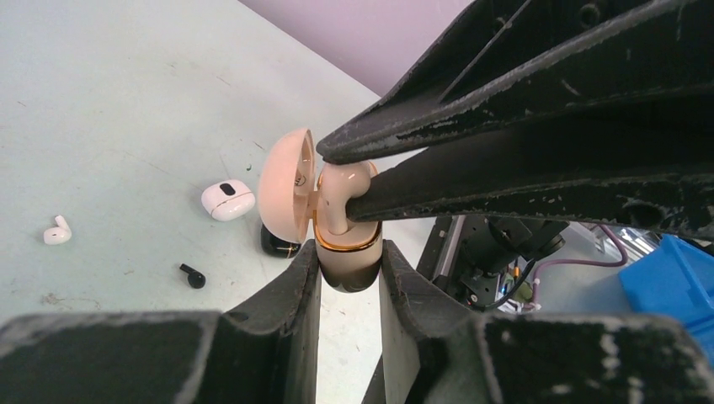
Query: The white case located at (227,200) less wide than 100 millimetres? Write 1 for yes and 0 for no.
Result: 1
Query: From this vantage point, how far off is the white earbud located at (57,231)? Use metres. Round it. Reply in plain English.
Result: Along the camera's viewing axis, the white earbud located at (57,231) is 0.31 metres out.
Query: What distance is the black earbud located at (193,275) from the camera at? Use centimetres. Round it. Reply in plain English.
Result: The black earbud located at (193,275) lies at roughly 34 centimetres from the camera.
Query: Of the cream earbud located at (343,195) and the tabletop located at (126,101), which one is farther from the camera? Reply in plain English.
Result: Measured from the camera, the farther of the tabletop located at (126,101) and the cream earbud located at (343,195) is the tabletop.
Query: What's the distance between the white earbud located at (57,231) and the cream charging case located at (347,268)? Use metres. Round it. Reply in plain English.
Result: The real-world distance between the white earbud located at (57,231) and the cream charging case located at (347,268) is approximately 0.33 metres.
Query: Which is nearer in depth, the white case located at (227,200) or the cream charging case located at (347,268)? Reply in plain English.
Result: Weighing the white case located at (227,200) against the cream charging case located at (347,268) for camera distance, the nearer is the cream charging case.
